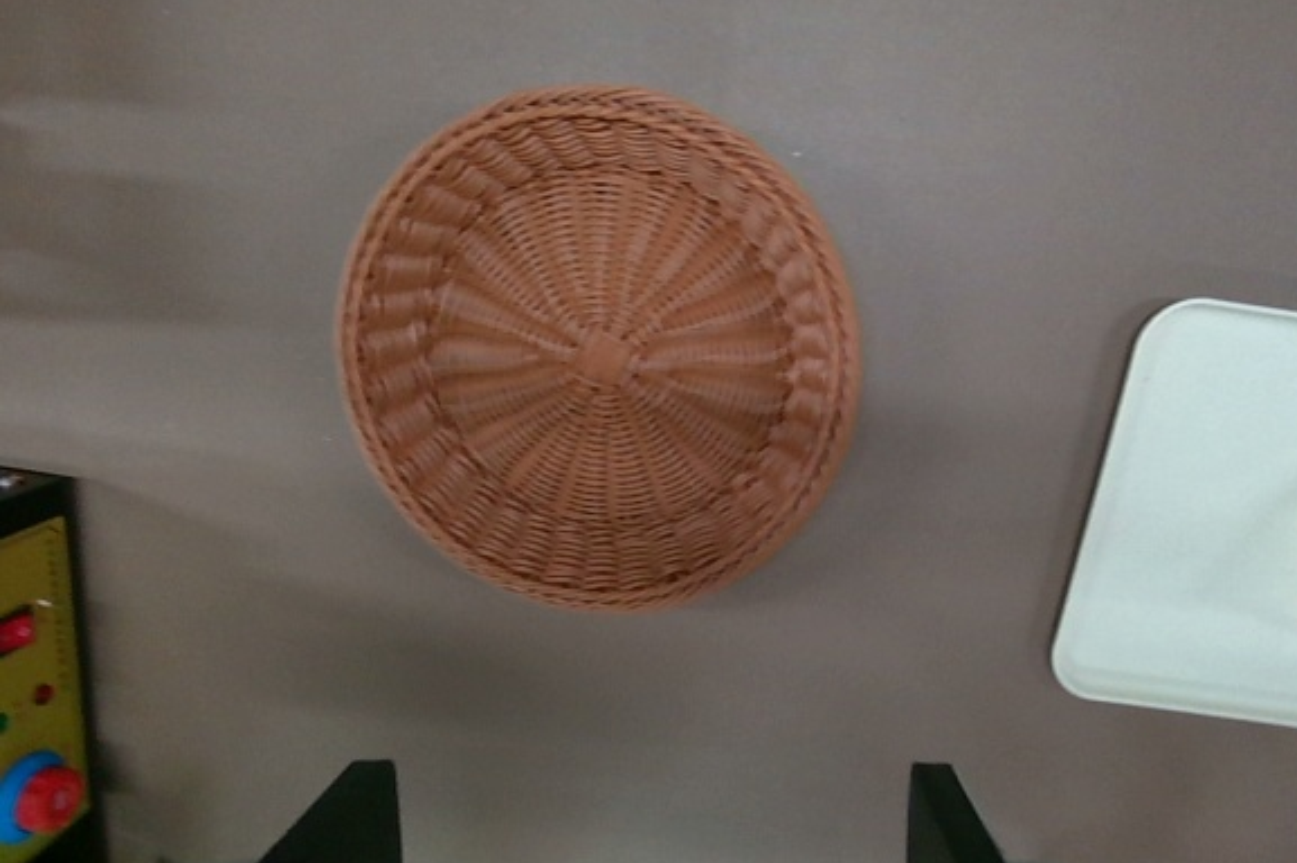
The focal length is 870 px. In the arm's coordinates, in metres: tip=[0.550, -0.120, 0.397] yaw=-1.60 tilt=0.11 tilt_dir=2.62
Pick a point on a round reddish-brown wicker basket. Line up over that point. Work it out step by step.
Round reddish-brown wicker basket: pixel (599, 349)
Where the gripper would land: (734, 418)
Gap right in the image ≈ -0.082 m
Gap up in the image ≈ 0.042 m
Image right, in the arm's axes = (cos(yaw), sin(yaw)) = (cos(-1.60), sin(-1.60)) = (-0.029, -1.000)
Image up, in the arm's axes = (-sin(yaw), cos(yaw)) = (1.000, -0.029)
Move = gap right × image right + gap up × image up = -0.082 × (-0.029, -1.000) + 0.042 × (1.000, -0.029) = (0.044, 0.081) m
Target = tip + move = (0.550, -0.120) + (0.044, 0.081) = (0.594, -0.039) m
Distance to move = √(0.044² + 0.081²) = 0.092 m
Lined up already (within 0.02 m)? 0.092 ≥ 0.02, so no
